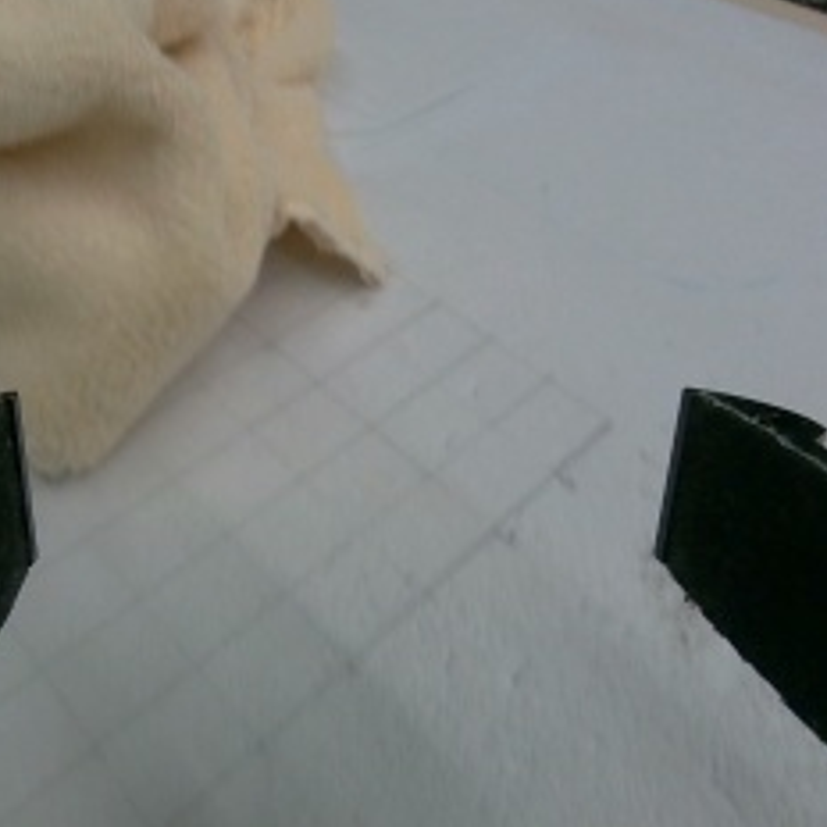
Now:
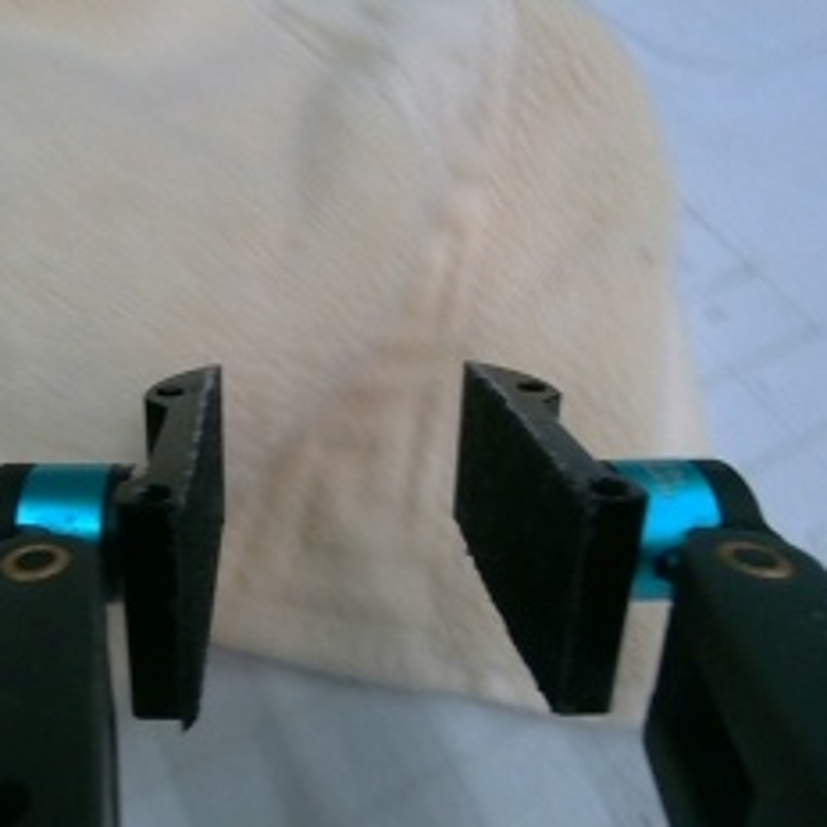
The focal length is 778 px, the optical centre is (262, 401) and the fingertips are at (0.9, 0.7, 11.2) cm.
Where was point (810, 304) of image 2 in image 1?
[431, 287]
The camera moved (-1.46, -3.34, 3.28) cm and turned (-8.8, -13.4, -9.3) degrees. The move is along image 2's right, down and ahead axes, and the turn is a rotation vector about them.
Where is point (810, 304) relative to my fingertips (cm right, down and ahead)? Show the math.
In image 1: (431, 287)
Lens distortion: small
With the camera's turn undone = (431, 287) rotated by (8.8, 13.4, 9.3) degrees = (675, 194)
Shift in x = 675 - 810 = -135 px
Pixels from centre = 675 - 262 = 413 px
Depth = (focal length * move right - pixels from centre * move ahead) / shift = (778 * (-1.46) - 413 * 3.28) / (-135) = (-1135.88 - 1354.64) / (-135) = -2490.52 / (-135) = 18.4 cm
Right of the camera = (x - centre x) * depth / focal length = (810 - 262) * 18.4 / 778 = 13.0 cm
Down from the camera = (y - centre y) * depth / focal length = (304 - 401) * 18.4 / 778 = -2.3 cm
From the fingertips = (right, down, depth) - fingertips = (13.0, -2.3, 18.4) - (0.9, 0.7, 11.2) = (12.1, -3.0, 7.2) cm
Is that point where the fingertips would close? no
